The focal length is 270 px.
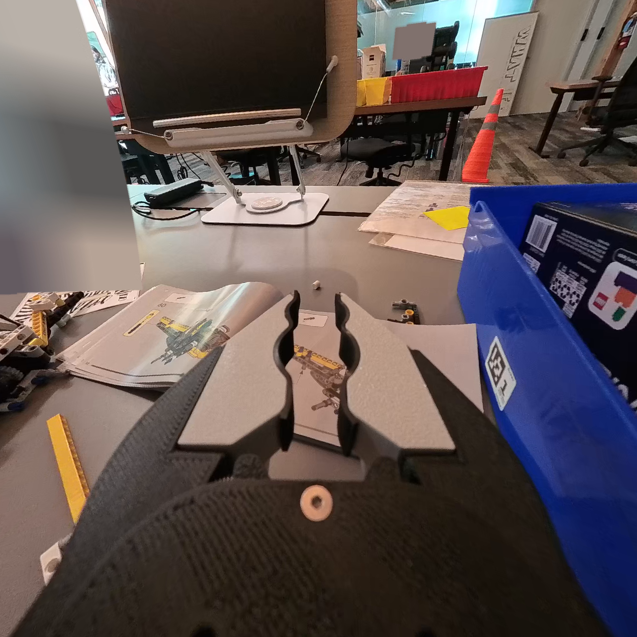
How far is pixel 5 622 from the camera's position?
0.417ft

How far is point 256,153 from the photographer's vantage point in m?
2.213

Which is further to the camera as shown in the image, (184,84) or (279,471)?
(184,84)

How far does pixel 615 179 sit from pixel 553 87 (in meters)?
1.284

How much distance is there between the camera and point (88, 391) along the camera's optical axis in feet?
0.744

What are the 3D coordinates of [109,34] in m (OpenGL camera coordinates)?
(-0.282, 0.384, -0.361)

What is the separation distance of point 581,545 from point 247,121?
49.9cm

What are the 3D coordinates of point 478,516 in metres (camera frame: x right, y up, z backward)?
(0.031, -0.038, -0.052)

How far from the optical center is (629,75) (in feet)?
7.741

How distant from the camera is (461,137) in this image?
12.491 ft

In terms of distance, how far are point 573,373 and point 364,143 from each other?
2.493 metres

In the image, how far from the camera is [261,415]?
70 millimetres

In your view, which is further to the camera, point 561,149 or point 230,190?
point 561,149

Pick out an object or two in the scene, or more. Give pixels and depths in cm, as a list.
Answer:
- loose yellow beam (67, 458): 17.9 cm
- blue bin (551, 379): 11.5 cm
- monitor stand (265, 206): 50.9 cm
- open instruction booklet (172, 341): 25.0 cm

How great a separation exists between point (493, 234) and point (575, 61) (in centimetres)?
801.8

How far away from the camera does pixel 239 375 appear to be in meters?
0.082

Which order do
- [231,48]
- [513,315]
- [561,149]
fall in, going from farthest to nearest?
[561,149] > [231,48] > [513,315]

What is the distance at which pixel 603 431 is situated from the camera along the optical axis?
0.085 m
